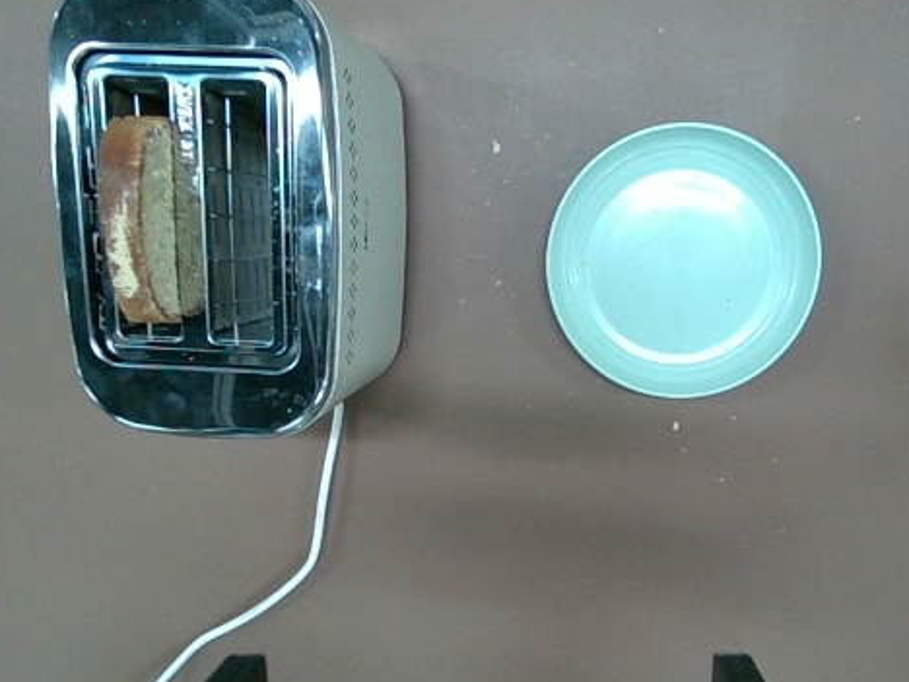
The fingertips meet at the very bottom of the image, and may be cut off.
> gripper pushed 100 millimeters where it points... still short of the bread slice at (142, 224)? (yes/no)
Yes
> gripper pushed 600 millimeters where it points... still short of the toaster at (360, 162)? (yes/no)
No
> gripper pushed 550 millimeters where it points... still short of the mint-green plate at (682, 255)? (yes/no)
No
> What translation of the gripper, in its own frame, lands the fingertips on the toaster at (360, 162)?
The hand-frame displacement from the fingertips to the toaster at (360, 162) is 9.5 centimeters to the left, 16.7 centimeters up and 28.8 centimeters forward.
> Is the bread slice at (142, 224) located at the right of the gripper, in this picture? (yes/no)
No
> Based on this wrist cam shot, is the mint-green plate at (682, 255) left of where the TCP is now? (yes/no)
No
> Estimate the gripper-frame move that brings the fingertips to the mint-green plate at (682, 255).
It's 11.6 centimeters to the right, 12.4 centimeters up and 41.1 centimeters forward.
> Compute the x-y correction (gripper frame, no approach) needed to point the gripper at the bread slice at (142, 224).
In gripper coordinates, pointing the fingers straight at the bread slice at (142, 224) calls for a shift of 18.1 centimeters to the left and 12.2 centimeters up.
